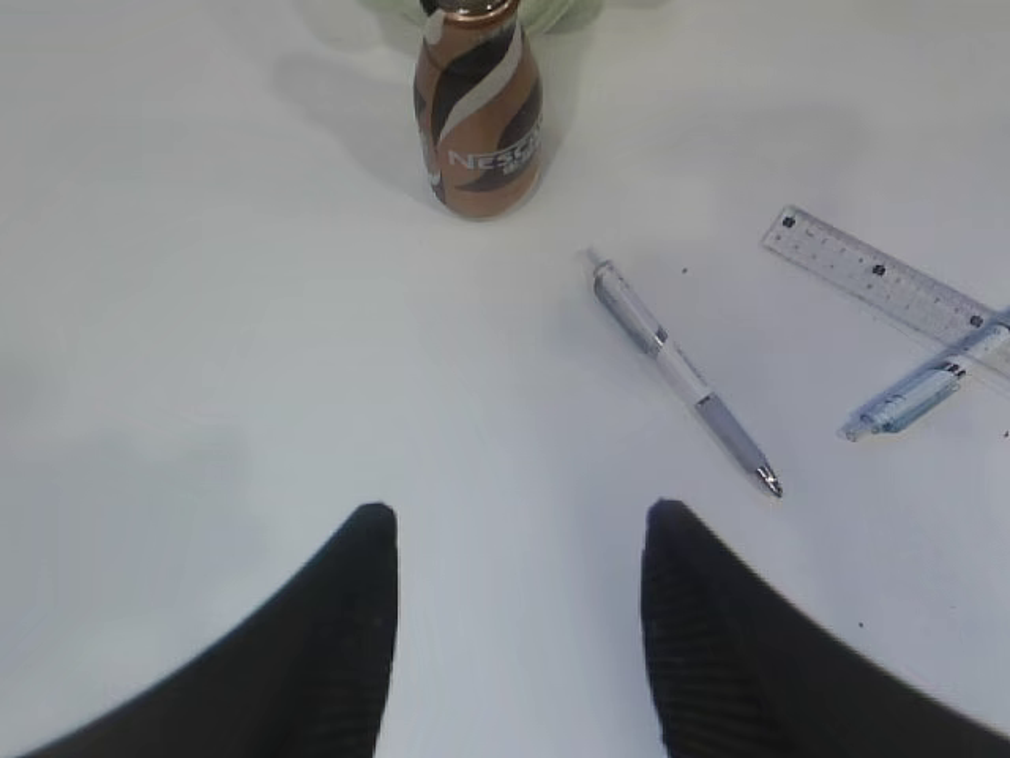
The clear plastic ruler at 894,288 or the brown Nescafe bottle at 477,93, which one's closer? The brown Nescafe bottle is closest.
